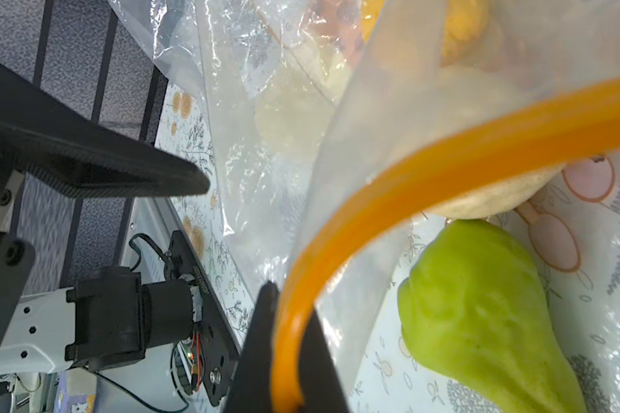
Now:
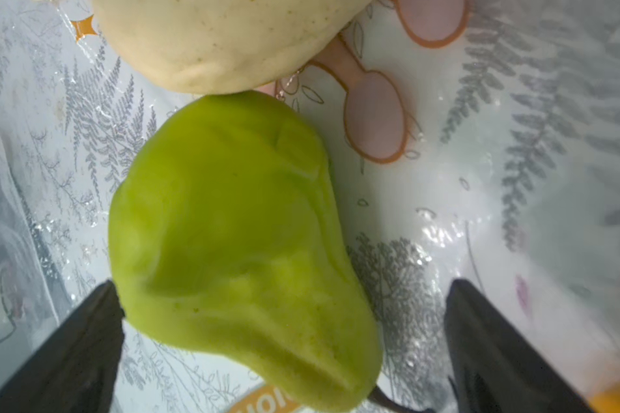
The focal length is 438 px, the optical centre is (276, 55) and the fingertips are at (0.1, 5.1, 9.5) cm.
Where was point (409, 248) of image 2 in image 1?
[587, 363]
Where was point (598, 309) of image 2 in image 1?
out of view
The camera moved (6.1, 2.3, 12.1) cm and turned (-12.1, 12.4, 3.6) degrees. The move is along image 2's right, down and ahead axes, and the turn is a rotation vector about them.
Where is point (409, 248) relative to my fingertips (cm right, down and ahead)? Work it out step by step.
Same point in image 1: (587, 363)
Lens distortion: small, but non-square pixels can throw off triangulation
Depth ≈ 12.8 cm
Right of the camera ≈ 3.9 cm
Down from the camera ≈ 5.3 cm
Offset = (right, down, depth) - fingertips = (3.9, 5.3, 12.8) - (0.1, 5.1, 9.5) = (3.8, 0.2, 3.3) cm
Is that point where the fingertips would close? no
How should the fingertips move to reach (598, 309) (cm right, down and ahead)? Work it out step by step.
Same point in image 1: out of view, so can't triangulate
Depth ≈ 9.7 cm
Right of the camera ≈ 7.1 cm
Down from the camera ≈ 5.2 cm
Offset = (right, down, depth) - fingertips = (7.1, 5.2, 9.7) - (0.1, 5.1, 9.5) = (7.0, 0.1, 0.2) cm
Is that point where the fingertips would close? no
